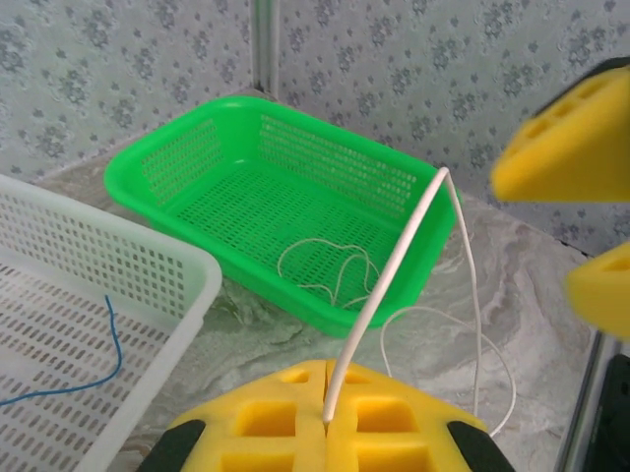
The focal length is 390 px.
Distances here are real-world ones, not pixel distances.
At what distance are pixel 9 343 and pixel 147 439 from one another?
0.18m

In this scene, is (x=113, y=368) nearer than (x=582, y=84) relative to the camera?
No

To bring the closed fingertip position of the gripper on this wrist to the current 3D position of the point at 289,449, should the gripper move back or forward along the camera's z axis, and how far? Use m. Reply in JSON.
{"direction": "back", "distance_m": 0.035}

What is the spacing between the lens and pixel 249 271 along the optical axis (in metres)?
0.35

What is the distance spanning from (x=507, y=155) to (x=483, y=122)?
496 millimetres

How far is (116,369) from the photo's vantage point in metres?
0.37

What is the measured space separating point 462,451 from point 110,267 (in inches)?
16.47

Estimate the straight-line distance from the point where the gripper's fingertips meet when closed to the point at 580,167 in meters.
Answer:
0.14

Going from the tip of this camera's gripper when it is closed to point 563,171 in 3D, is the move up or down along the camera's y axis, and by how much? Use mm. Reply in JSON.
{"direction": "up", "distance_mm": 63}

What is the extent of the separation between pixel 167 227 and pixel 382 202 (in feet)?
0.94

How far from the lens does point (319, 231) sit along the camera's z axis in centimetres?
52.2

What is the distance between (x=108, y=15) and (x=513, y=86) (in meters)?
0.58

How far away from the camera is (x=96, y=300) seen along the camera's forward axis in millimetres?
420

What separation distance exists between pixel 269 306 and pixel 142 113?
43.3 centimetres

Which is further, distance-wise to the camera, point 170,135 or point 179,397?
point 170,135

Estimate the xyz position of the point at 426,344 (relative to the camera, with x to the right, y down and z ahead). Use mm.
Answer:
(119, 120, 429)

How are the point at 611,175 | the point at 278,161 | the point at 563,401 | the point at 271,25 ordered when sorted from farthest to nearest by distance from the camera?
1. the point at 271,25
2. the point at 278,161
3. the point at 563,401
4. the point at 611,175

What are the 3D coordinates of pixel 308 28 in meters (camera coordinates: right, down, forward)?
(-0.021, -0.386, 0.709)

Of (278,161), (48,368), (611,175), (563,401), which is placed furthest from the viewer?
(278,161)

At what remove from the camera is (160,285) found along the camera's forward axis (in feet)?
1.26

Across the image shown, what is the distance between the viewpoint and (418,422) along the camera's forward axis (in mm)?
63

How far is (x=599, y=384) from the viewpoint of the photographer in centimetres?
41.1

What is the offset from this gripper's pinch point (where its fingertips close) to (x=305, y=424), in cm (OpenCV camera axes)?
(-0.4, -0.4, -3.0)

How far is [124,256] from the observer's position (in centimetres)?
38.3

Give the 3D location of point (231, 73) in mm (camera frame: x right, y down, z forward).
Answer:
(-176, -327, 769)

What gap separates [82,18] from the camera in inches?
20.08

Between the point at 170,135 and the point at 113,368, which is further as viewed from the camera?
the point at 170,135
